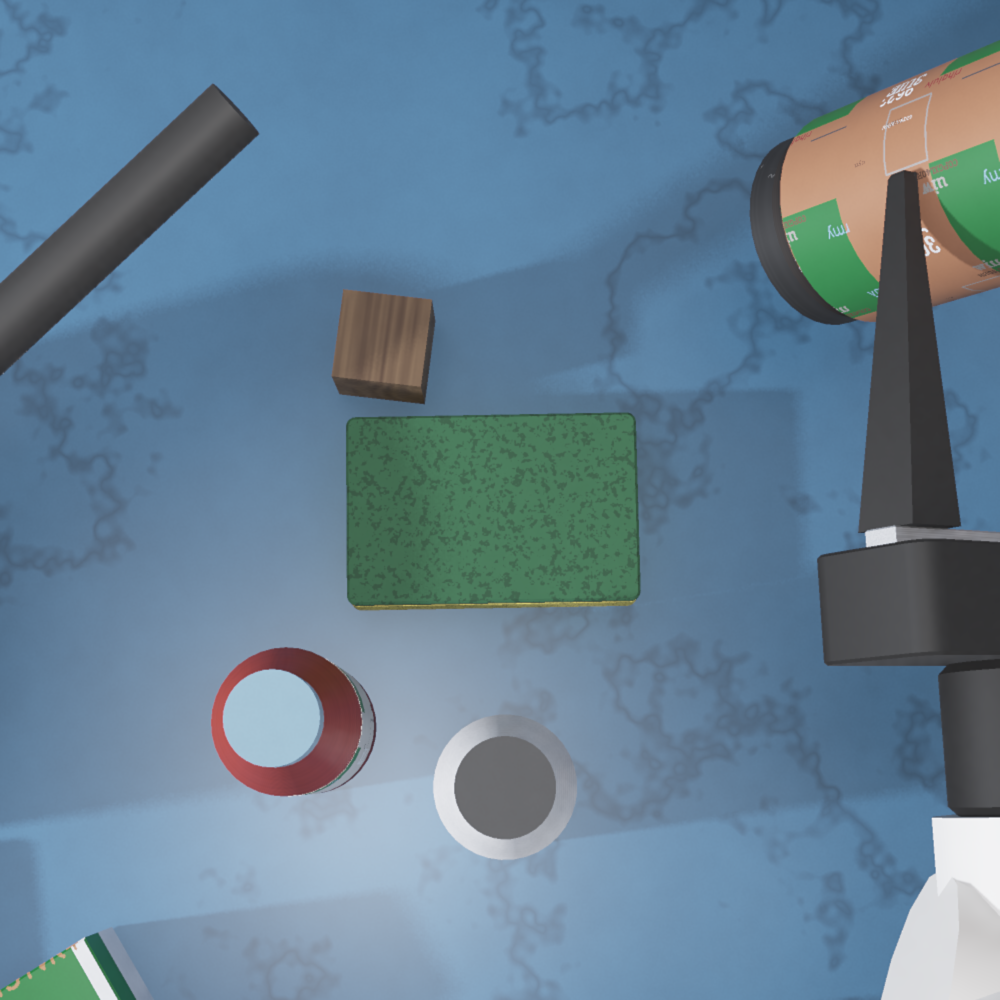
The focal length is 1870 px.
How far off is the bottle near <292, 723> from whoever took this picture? 57.9 cm
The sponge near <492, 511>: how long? 10.6 cm
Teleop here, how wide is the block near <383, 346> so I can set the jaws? 3.4 cm
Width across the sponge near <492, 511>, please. 7.0 cm
